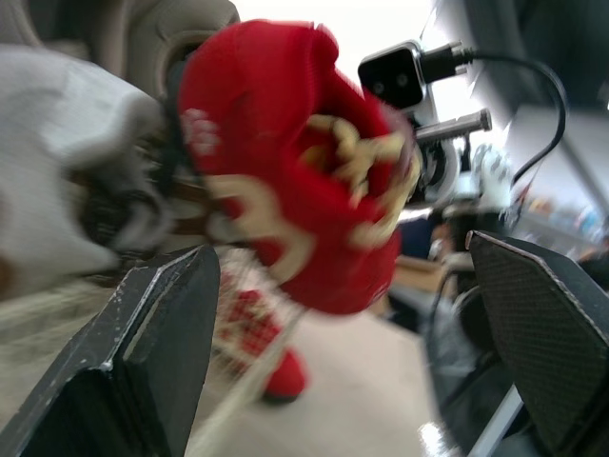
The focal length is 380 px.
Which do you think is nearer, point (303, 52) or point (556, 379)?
point (556, 379)

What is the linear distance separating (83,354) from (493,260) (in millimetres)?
86

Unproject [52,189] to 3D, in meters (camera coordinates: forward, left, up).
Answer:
(0.114, 0.077, 0.012)

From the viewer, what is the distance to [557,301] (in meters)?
0.066

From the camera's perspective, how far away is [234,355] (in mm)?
369

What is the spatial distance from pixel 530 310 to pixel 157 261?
0.076 m

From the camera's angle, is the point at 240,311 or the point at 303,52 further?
the point at 240,311

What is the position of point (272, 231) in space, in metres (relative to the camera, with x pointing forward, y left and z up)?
(0.118, 0.011, -0.001)

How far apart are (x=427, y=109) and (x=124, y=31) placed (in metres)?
0.189

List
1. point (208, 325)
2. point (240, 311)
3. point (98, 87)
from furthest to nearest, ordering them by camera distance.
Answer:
point (240, 311) → point (98, 87) → point (208, 325)

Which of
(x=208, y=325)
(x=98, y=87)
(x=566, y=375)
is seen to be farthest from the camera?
(x=98, y=87)

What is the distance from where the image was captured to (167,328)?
0.064 metres

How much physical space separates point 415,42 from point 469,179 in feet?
0.371

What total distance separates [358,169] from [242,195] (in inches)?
1.41

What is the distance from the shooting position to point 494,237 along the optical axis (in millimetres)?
94

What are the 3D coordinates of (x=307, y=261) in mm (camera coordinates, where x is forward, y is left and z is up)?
(120, 0, -10)

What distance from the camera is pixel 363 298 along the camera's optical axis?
13.1 cm

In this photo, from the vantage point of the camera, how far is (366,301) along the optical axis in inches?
5.23

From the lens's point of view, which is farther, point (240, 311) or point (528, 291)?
point (240, 311)

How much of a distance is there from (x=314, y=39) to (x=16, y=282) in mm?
116

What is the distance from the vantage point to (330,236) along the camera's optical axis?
0.114 metres

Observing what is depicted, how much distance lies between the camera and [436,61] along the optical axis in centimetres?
24.6

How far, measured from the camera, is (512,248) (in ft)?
0.271
